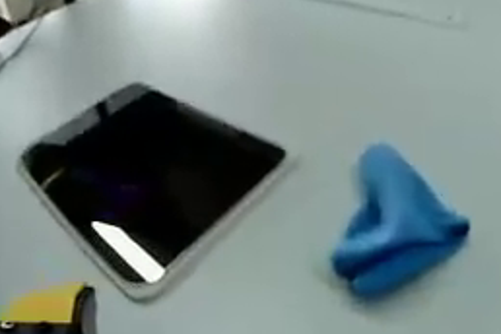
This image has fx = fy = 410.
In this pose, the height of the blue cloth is 3.2 cm.
